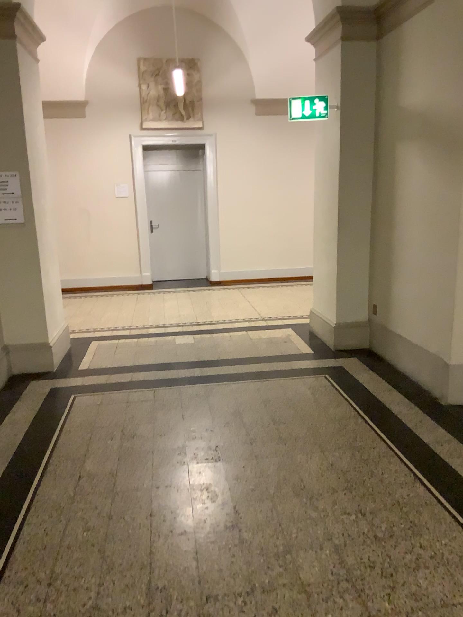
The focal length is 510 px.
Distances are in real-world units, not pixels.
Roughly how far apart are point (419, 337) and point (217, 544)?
2433mm

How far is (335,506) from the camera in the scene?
2.50 m

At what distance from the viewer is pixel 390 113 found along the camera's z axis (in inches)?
170

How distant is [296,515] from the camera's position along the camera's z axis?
244 cm

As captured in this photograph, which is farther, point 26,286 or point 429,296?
point 26,286

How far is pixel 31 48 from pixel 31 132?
27.8 inches

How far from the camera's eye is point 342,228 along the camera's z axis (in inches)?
191

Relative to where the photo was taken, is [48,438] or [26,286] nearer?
[48,438]

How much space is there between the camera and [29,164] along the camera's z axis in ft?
14.3

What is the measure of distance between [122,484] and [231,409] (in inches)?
43.3

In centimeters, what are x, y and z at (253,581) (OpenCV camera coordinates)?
(9, 112, 205)

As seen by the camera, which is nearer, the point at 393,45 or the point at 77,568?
the point at 77,568

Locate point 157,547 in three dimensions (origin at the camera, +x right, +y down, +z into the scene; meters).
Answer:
(-0.33, 1.08, 2.25)

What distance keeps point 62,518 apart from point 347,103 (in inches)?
158

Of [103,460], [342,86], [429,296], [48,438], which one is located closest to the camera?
[103,460]

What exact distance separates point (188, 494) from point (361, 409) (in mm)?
1498

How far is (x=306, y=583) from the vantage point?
79.6 inches

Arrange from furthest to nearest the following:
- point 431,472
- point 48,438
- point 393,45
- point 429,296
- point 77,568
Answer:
point 393,45
point 429,296
point 48,438
point 431,472
point 77,568

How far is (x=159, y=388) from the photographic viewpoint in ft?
13.4

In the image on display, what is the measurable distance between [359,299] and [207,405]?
6.46 ft

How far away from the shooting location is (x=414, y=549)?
7.17 ft

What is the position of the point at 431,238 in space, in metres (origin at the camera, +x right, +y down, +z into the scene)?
(1.47, -0.46, 3.73)

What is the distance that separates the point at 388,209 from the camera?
4496mm
